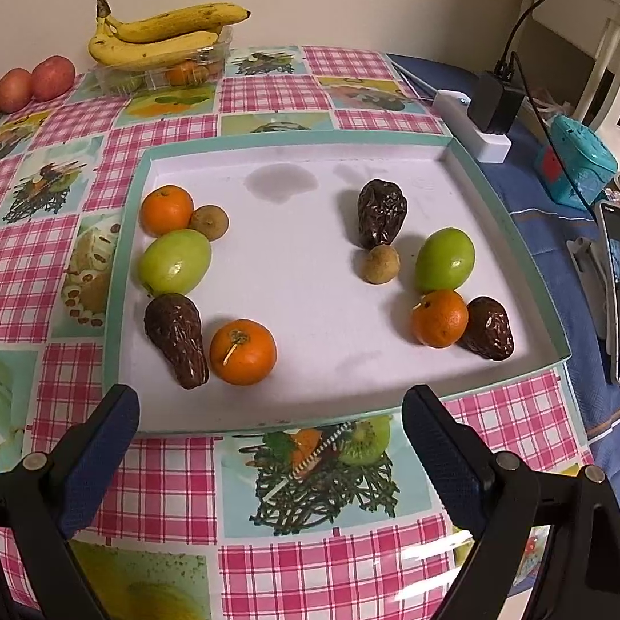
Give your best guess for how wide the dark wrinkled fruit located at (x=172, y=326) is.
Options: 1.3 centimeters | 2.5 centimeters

2.5 centimeters

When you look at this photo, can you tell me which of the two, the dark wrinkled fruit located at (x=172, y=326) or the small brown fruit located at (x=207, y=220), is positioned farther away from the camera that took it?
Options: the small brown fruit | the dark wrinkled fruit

the small brown fruit

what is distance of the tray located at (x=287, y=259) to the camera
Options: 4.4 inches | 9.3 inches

9.3 inches

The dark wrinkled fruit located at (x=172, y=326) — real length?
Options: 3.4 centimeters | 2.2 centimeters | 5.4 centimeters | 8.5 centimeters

5.4 centimeters

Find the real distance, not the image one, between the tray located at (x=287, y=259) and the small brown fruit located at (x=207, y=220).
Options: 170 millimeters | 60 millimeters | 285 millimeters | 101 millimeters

60 millimeters

